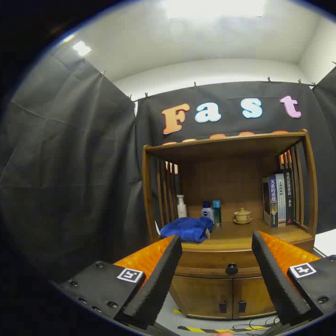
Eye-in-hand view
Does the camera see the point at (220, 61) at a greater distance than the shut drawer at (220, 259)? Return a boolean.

true

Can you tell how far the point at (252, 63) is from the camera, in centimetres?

I'd estimate 141.9 cm.

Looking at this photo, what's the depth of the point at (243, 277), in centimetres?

33.0 cm or so.

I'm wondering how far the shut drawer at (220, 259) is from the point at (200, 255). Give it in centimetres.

I'd say 6.9 cm.

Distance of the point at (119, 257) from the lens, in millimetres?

Around 930 mm.

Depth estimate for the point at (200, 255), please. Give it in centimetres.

That's 42.5 cm.

